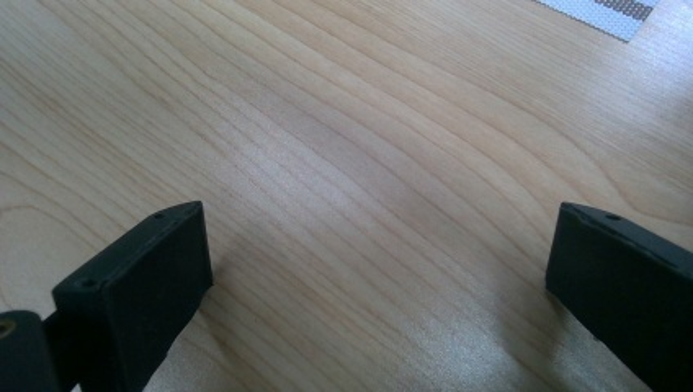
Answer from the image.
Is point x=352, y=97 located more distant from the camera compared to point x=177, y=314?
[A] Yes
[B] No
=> [A]
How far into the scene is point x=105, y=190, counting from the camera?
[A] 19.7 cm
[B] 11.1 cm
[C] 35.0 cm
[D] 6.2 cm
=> [B]
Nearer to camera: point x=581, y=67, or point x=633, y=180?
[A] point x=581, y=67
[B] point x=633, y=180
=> [B]
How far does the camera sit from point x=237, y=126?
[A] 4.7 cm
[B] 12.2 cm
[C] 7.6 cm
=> [B]
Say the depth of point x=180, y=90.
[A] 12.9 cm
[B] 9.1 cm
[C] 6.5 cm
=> [A]
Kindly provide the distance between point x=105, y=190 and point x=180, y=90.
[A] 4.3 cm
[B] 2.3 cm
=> [A]
